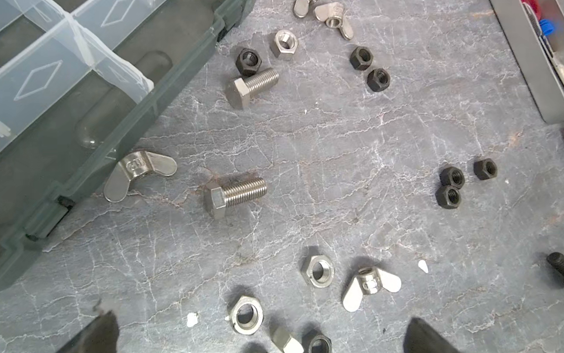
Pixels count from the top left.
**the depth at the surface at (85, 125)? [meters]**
roughly 0.208m

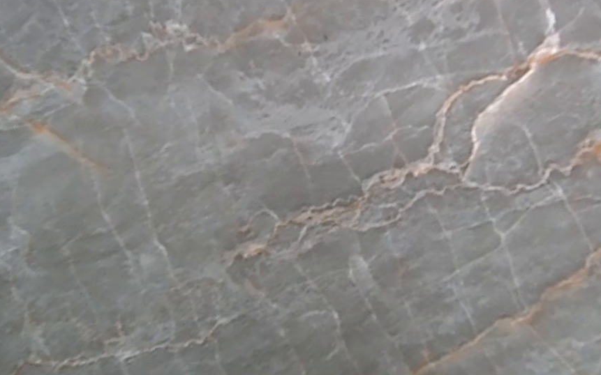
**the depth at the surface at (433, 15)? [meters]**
roughly 0.114m

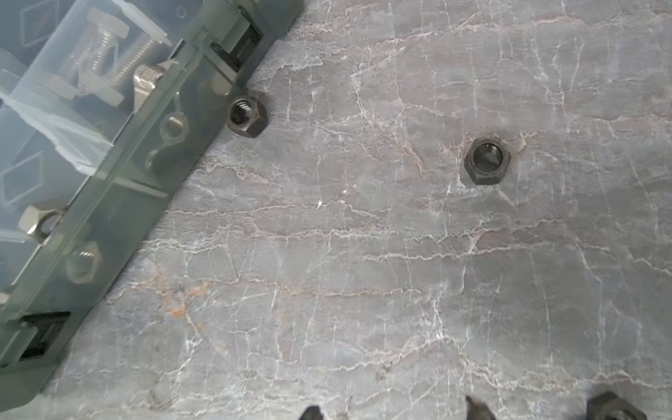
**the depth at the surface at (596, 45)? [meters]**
roughly 0.172m

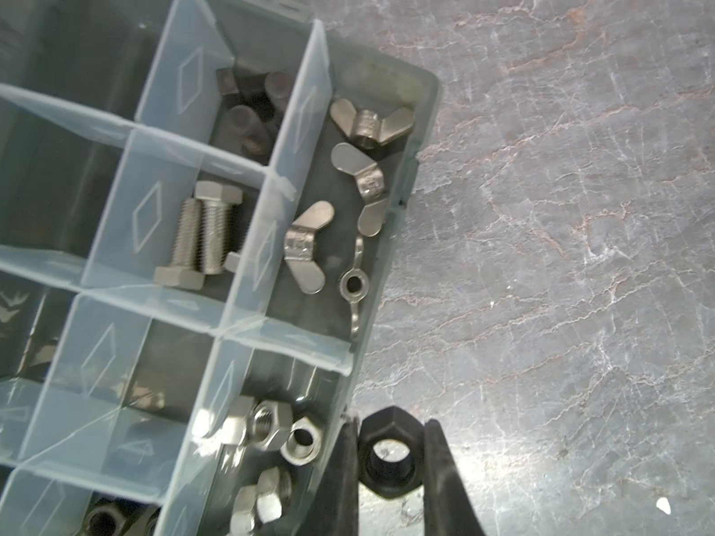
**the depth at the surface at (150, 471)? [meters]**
roughly 0.156m

